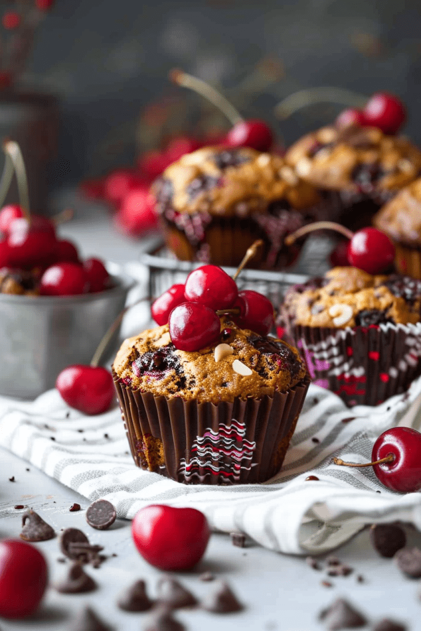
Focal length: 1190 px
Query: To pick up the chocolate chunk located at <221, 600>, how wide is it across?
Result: 0.012 m
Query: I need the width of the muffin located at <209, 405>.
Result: 0.068 m
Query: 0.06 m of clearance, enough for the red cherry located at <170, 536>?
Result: yep
